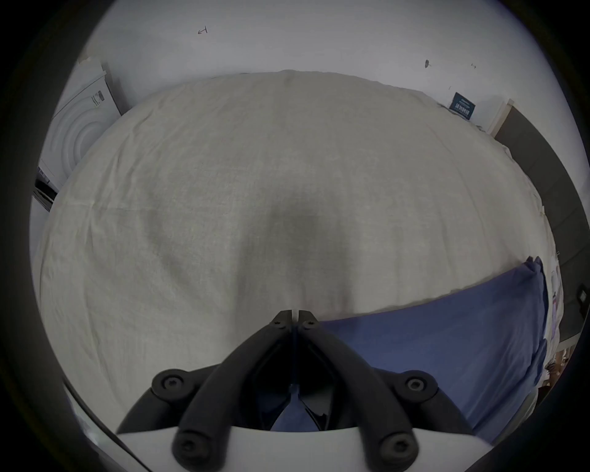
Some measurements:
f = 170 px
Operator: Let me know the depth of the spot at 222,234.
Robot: Somewhere near 14.0 cm.
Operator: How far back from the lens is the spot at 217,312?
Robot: Somewhere near 11.4 cm.
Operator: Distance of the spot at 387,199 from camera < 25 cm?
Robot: yes
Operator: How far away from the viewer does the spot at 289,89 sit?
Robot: Approximately 30.8 cm.
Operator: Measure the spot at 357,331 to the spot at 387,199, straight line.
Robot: It's about 12.8 cm.
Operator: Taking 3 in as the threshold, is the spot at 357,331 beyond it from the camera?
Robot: yes
